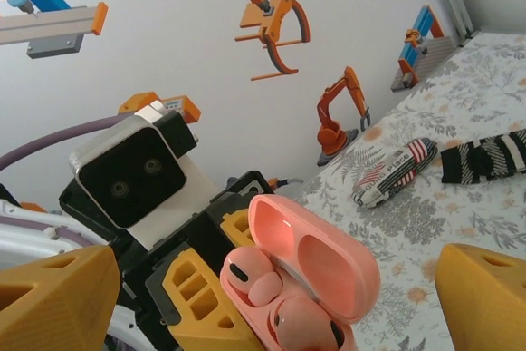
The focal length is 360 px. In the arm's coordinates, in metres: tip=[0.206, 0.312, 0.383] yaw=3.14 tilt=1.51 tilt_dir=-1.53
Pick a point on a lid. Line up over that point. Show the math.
Lid: pixel (320, 260)
Going straight down, the gripper lands at: (322, 307)
Gap right in the image ≈ 0.003 m
Gap up in the image ≈ 0.011 m
Image right, in the arm's axes = (cos(yaw), sin(yaw)) = (cos(3.14), sin(3.14)) = (-1.000, 0.002)
Image up, in the arm's axes = (-sin(yaw), cos(yaw)) = (-0.002, -1.000)
Move = gap right × image right + gap up × image up = 0.003 × (-1.000, 0.002) + 0.011 × (-0.002, -1.000) = (-0.003, -0.011) m
New position = tip + move = (0.206, 0.312) + (-0.003, -0.011) = (0.203, 0.301) m
Length of the move = √((-0.003)² + (-0.011)²) = 0.011 m
Lined up to begin with (within 0.02 m)? 0.011 < 0.02, so yes
